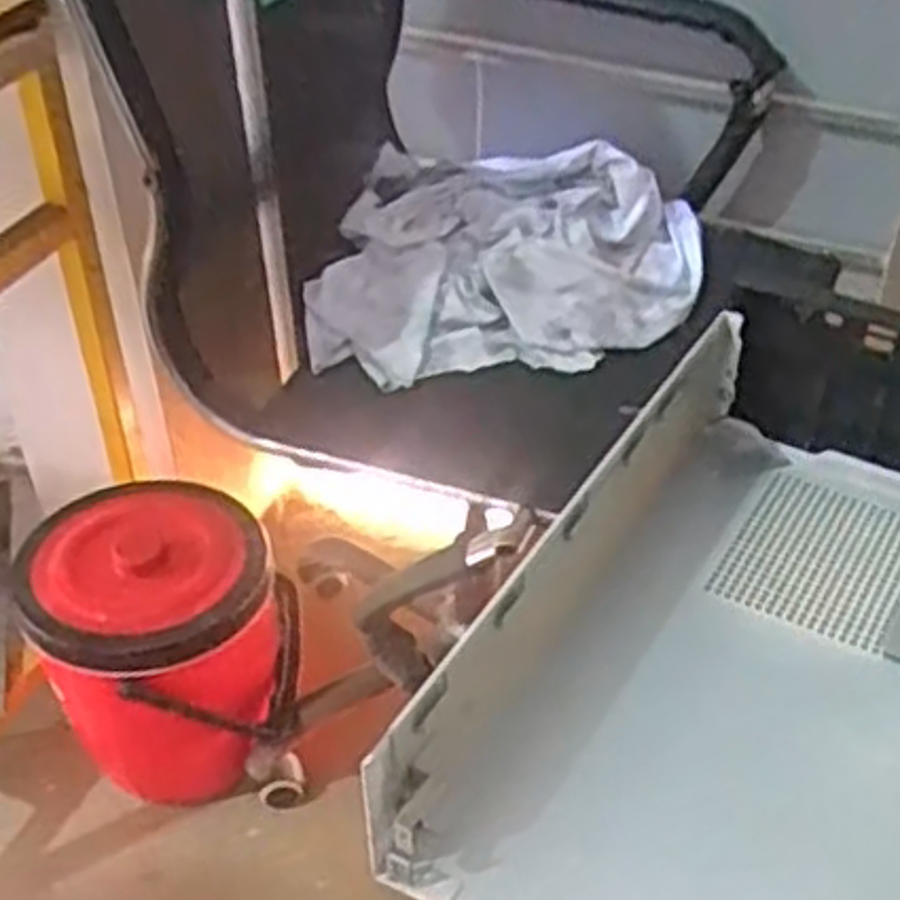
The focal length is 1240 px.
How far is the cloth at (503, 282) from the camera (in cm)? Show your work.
Opposite edges: (304, 287), (704, 282)
Real size: about 37.2 cm
Size in pixels = sqrt((704 - 304)^2 + (287 - 282)^2) = 400 px
Depth = focal length * real size / size in pixels = 1240 * 37.2 / 400 = 115.3 cm
